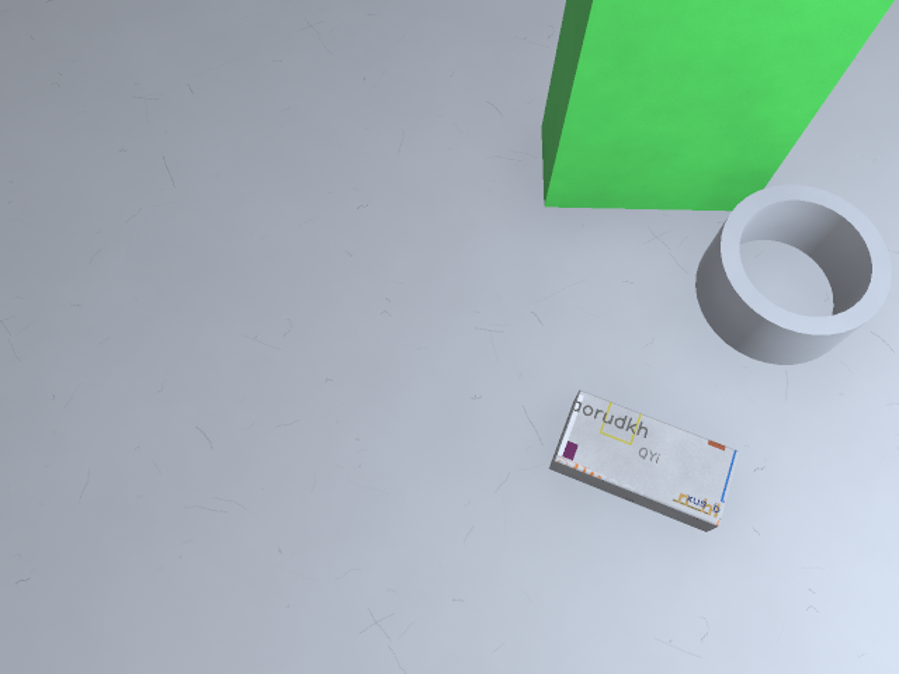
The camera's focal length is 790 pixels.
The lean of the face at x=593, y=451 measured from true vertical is 90 degrees.
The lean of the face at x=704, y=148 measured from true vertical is 0 degrees.
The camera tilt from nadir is 22 degrees.
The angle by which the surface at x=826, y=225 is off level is 90 degrees.
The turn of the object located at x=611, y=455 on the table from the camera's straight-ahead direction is 70 degrees.
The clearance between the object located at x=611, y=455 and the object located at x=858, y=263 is 7cm.
